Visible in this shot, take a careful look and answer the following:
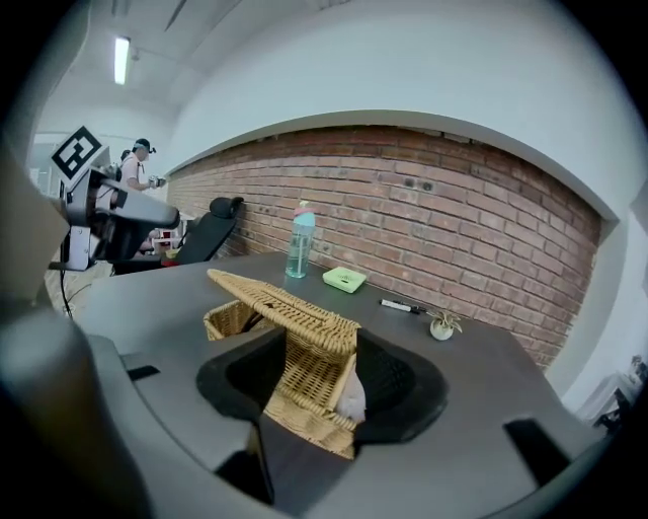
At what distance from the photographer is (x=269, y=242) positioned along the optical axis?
89.8 centimetres

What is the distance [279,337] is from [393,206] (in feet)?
2.047

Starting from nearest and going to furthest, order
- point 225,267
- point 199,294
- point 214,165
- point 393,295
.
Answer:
point 199,294 → point 225,267 → point 393,295 → point 214,165

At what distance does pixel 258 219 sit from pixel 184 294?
70.8 centimetres

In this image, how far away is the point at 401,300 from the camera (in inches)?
21.20

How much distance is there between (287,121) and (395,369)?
910 mm

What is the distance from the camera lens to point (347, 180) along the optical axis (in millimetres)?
641

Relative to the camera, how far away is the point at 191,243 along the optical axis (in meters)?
0.879

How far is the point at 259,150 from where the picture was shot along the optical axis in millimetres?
872

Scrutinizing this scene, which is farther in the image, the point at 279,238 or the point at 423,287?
the point at 279,238

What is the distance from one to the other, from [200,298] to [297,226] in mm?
360

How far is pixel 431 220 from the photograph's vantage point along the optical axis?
50.6 cm

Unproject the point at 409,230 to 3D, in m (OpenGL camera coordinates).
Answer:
(0.340, 0.096, -0.550)

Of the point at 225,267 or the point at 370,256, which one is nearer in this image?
the point at 225,267

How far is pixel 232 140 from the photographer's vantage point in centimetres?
83.6

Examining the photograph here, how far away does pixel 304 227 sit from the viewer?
1.684 feet

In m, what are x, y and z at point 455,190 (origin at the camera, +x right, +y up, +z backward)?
(0.501, 0.246, -0.447)

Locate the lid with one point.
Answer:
(284, 299)
